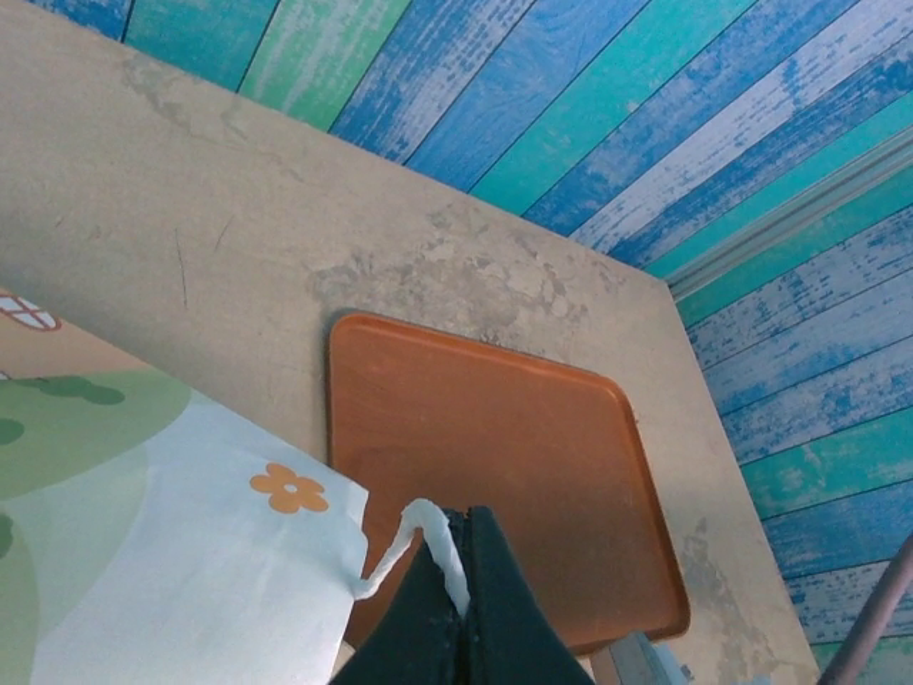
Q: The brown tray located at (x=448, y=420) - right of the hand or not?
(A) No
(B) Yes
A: (A)
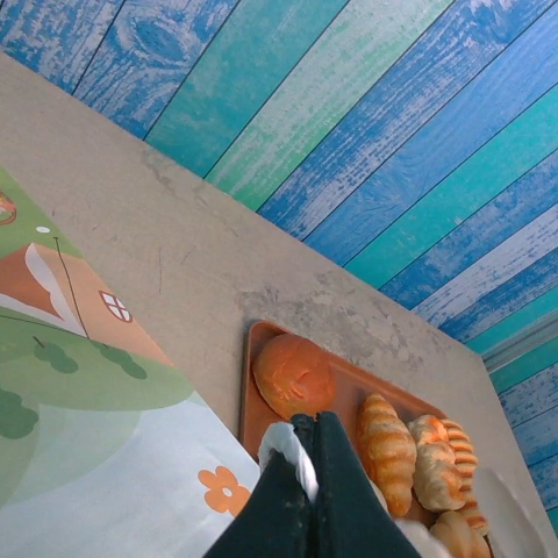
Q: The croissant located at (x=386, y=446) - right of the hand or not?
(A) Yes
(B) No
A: (A)
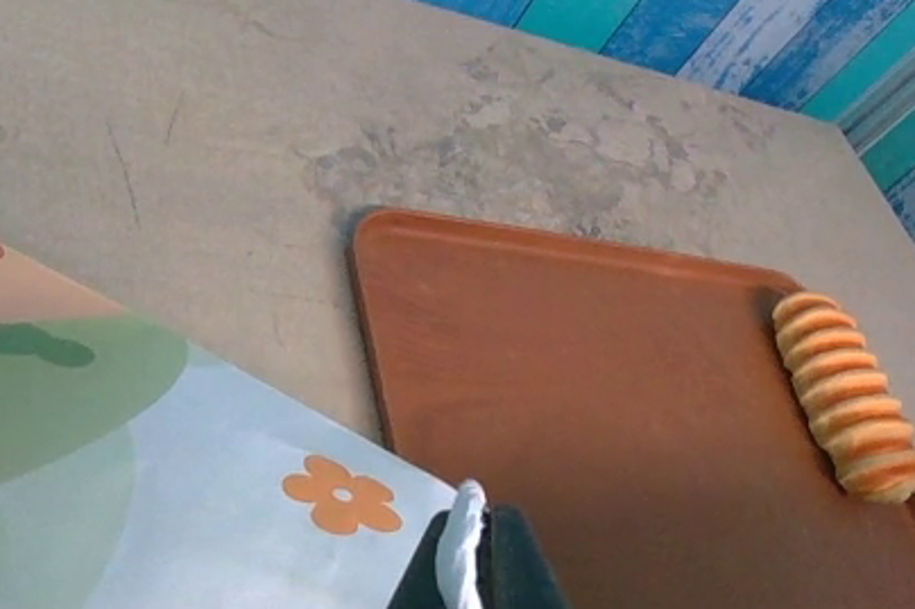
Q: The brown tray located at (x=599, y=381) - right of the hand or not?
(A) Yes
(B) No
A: (A)
